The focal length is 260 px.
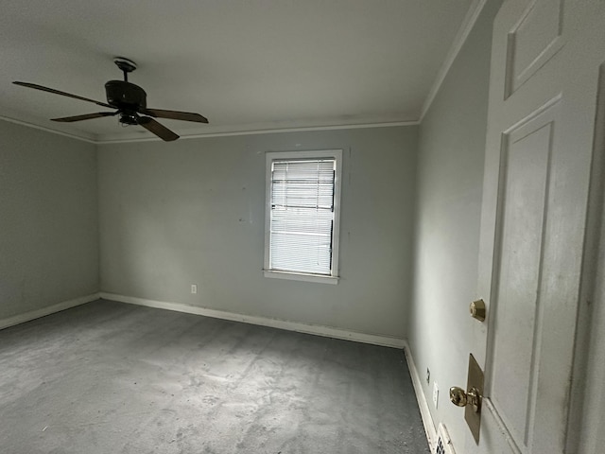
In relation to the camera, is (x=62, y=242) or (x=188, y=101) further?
(x=62, y=242)

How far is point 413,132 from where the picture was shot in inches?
103

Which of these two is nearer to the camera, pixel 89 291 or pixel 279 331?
pixel 279 331

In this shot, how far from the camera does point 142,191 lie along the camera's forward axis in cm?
360

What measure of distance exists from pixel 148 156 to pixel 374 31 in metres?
3.25

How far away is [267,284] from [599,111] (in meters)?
3.03

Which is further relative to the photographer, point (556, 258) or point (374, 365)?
point (374, 365)

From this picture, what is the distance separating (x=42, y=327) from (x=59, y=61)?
2.87 m

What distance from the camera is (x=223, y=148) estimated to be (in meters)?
3.21

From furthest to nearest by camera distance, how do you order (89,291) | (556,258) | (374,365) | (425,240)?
1. (89,291)
2. (374,365)
3. (425,240)
4. (556,258)

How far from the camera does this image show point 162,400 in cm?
191

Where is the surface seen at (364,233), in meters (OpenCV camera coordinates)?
(0.67, 0.07, 2.81)

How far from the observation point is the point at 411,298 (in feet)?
8.42

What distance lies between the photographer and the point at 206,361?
242cm

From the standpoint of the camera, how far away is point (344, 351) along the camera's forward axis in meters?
2.65

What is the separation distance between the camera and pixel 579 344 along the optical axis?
38cm

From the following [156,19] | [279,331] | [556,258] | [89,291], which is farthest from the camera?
[89,291]

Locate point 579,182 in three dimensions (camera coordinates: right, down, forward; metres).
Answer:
(0.42, -0.07, 0.39)

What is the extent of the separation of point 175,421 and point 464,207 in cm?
219

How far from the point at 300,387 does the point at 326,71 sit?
2.45 metres

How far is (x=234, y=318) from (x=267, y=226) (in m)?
1.26

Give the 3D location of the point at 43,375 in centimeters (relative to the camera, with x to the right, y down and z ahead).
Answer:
(-214, 123, 214)

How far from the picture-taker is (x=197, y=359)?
2441 mm
